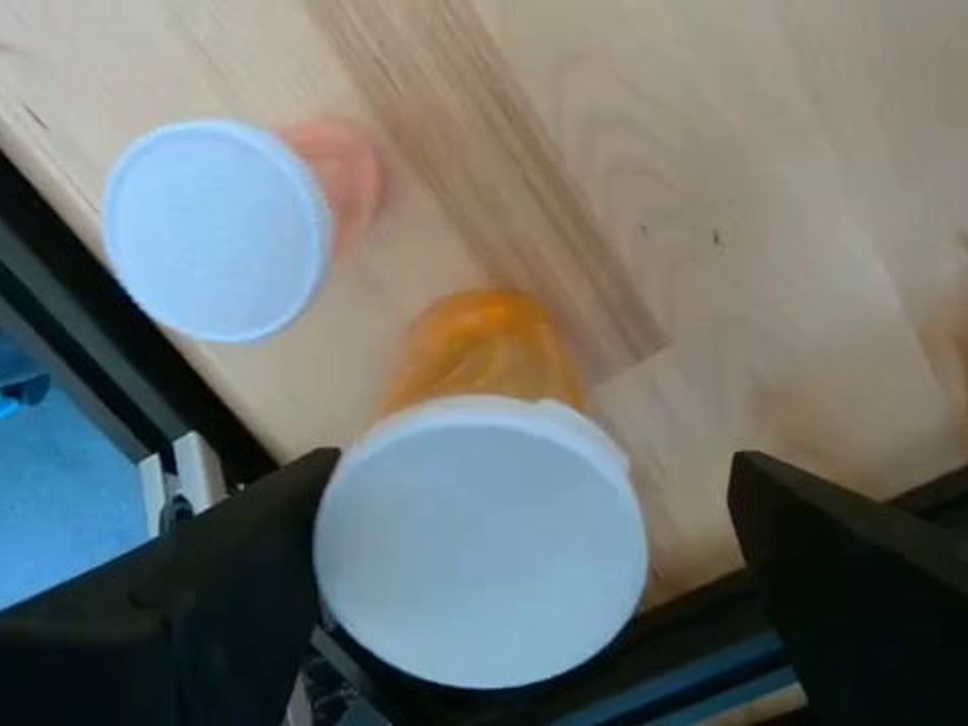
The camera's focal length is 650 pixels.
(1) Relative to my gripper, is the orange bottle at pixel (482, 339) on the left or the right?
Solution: left
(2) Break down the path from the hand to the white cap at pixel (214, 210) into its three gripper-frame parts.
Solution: left: 1.6 inches, up: 1.8 inches, back: 0.8 inches
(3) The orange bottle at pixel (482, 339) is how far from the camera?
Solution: 4.7 inches
